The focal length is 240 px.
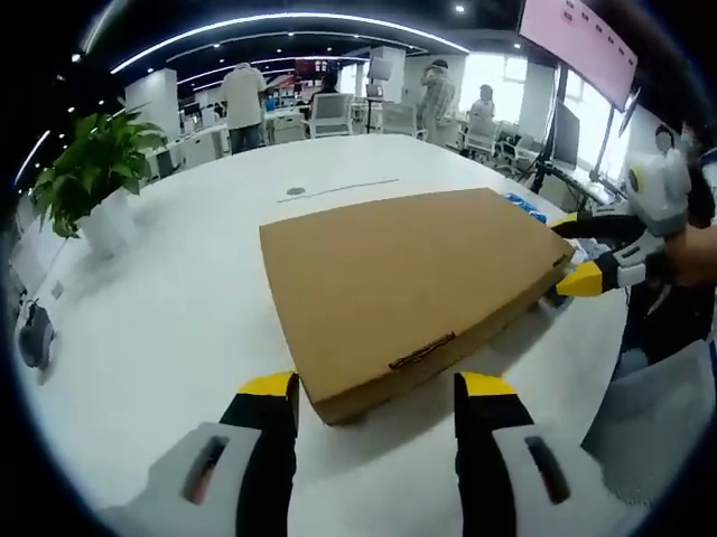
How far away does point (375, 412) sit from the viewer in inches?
6.55

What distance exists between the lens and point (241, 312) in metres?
0.226

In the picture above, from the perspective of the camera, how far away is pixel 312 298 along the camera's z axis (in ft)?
0.436

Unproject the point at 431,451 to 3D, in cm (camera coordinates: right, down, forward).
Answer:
(4.6, 13.9, 14.1)

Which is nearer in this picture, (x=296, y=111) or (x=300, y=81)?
(x=300, y=81)

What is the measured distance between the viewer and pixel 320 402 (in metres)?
0.094

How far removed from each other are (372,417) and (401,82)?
713.0cm

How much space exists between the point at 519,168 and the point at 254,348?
4.687 meters

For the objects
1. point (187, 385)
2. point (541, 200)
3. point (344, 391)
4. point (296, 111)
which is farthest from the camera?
point (296, 111)

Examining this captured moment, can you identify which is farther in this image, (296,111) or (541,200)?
(296,111)

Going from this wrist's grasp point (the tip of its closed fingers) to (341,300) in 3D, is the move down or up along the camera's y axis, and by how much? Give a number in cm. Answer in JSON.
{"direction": "up", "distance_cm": 3.5}

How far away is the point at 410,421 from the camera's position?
6.35 inches

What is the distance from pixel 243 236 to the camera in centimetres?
32.9

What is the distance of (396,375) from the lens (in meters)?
0.112

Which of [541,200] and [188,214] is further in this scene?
[541,200]

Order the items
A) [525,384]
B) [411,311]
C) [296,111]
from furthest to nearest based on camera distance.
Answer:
[296,111] → [525,384] → [411,311]

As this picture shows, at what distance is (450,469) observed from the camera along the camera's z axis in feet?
0.419

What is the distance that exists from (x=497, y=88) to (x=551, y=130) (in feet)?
14.982

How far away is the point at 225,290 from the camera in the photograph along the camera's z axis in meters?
0.247

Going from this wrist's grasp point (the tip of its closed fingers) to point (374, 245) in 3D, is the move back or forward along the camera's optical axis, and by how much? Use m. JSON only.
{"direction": "forward", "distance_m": 0.046}

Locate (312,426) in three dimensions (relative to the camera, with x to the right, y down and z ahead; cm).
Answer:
(-4.7, 12.1, 15.2)

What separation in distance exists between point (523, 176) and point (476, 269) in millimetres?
4524

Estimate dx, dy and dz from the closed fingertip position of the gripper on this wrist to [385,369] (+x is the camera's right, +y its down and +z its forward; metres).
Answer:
(0.009, -0.004, -0.019)

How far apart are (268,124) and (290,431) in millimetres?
3167

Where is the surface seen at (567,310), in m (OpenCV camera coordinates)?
(0.281, 0.055, 0.254)

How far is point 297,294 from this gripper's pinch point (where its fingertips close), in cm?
5.7

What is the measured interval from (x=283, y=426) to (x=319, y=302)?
7.4 cm
